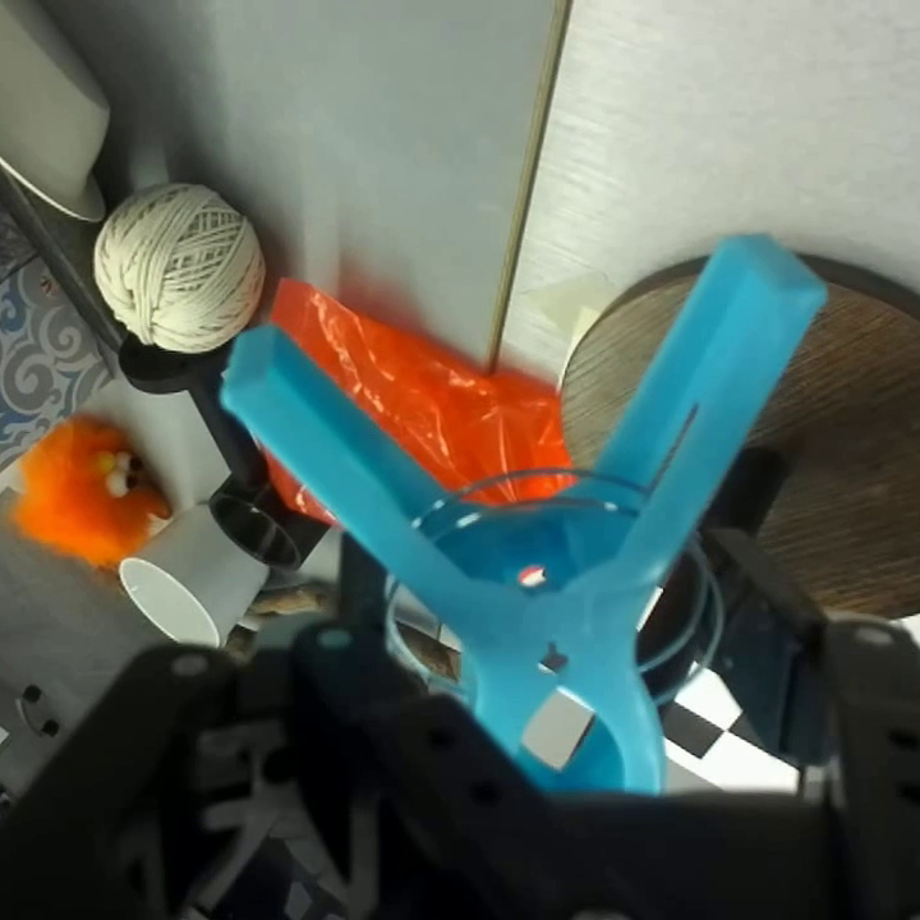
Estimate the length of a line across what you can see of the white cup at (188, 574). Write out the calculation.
Actual size ≈ 8.2 cm
Edge pixels: (152, 538), (236, 622)
Apparent size = √((236 − 152)² + (622 − 538)²) = 119 px
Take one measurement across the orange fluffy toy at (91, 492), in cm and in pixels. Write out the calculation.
Actual size ≈ 9.5 cm
Edge pixels: (40, 542), (132, 453)
Apparent size = √((132 − 40)² + (542 − 453)²) = 128 px
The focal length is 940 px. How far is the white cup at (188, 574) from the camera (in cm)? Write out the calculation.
Distance = focal length × actual size / apparent size = 940 × 8.2 / 119 = 64.8 cm
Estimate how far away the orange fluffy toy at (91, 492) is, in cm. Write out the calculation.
Distance = focal length × actual size / apparent size = 940 × 9.5 / 128 = 69.8 cm
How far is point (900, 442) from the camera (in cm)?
31.8
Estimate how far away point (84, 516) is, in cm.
67.2
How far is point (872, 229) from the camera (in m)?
0.295
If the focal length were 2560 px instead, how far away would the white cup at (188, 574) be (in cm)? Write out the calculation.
Distance = focal length × actual size / apparent size = 2560 × 8.2 / 119 = 176.4 cm
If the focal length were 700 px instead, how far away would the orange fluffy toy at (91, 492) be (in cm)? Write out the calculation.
Distance = focal length × actual size / apparent size = 700 × 9.5 / 128 = 52.0 cm
